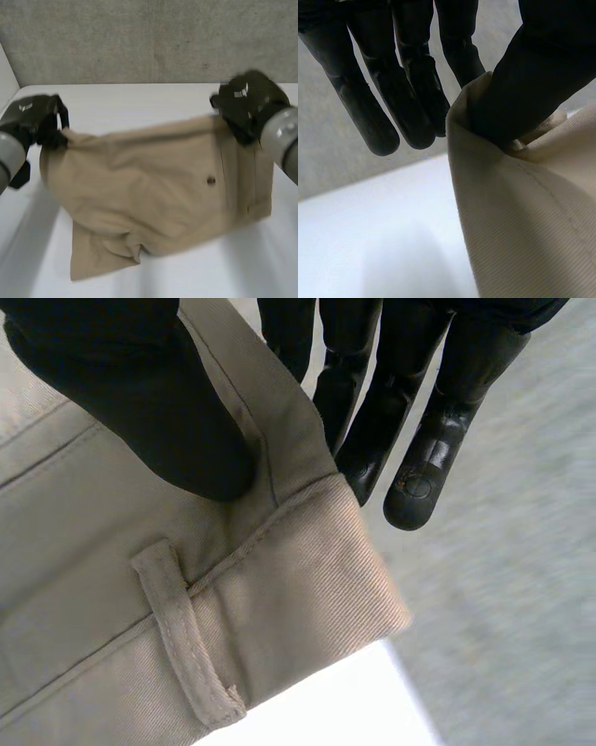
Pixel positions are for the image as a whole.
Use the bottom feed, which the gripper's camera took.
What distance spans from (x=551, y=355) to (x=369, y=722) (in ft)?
2.015

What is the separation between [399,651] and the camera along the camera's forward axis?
0.697 m

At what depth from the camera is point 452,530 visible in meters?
0.640

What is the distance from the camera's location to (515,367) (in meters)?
0.581

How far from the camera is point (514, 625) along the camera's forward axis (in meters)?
0.600

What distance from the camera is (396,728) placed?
57.5cm

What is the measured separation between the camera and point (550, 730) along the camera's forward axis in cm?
58.2

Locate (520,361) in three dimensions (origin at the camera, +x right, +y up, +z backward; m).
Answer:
(0.359, 0.249, -0.578)

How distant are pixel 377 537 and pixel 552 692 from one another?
37.1 centimetres

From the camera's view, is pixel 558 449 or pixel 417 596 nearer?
pixel 558 449

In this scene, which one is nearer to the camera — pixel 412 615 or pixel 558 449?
pixel 558 449

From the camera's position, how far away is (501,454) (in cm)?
59.7

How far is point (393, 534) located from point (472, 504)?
146 mm

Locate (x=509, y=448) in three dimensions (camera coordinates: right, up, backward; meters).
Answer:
(0.348, 0.115, -0.592)

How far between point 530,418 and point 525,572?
0.805 ft

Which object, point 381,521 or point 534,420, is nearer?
point 534,420

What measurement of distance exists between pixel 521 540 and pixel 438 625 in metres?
0.203

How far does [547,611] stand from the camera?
576mm

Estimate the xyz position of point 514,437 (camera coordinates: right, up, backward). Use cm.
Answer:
(35.4, 13.1, -58.7)

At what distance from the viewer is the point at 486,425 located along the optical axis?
1.986 ft

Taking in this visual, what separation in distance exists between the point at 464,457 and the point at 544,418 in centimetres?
12.6
